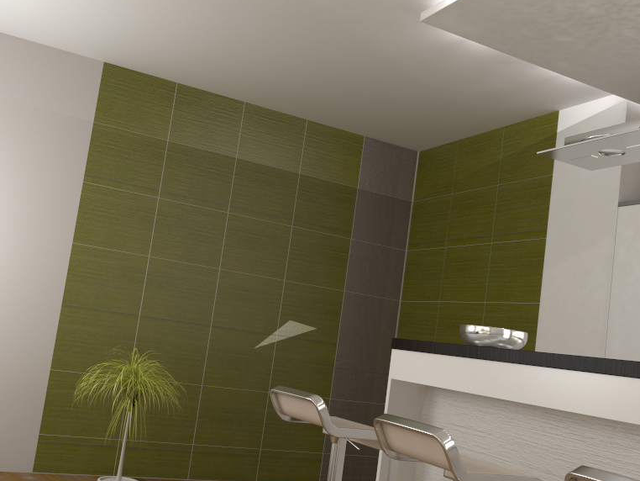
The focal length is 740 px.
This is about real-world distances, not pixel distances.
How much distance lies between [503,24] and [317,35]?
1.09m

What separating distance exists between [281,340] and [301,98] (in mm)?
1779

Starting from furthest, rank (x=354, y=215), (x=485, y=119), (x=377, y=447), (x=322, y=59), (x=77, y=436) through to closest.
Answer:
1. (x=354, y=215)
2. (x=485, y=119)
3. (x=77, y=436)
4. (x=322, y=59)
5. (x=377, y=447)

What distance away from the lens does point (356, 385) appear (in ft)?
19.1

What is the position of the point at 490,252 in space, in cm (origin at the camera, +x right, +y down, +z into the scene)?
(119, 9, 519)

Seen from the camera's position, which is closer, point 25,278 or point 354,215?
point 25,278

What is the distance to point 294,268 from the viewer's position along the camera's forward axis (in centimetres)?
564

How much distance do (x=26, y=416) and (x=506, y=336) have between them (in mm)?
3112

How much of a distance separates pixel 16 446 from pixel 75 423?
38 centimetres

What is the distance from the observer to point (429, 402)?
3.61m

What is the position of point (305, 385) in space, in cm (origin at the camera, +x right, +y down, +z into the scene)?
(-11, 110, 562)

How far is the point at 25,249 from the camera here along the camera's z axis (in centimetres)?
477

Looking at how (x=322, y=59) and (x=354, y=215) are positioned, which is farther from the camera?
(x=354, y=215)

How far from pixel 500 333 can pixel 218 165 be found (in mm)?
2763

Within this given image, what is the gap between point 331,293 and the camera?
5.78m

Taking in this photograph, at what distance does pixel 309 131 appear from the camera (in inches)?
228

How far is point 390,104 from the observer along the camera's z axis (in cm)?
518

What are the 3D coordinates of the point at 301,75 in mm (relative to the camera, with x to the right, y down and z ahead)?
(-123, -1066, 4844)

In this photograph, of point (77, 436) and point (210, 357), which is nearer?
point (77, 436)

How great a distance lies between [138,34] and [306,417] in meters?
2.68

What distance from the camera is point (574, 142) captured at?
320cm

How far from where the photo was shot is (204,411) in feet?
17.2

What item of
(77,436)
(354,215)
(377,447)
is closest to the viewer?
(377,447)
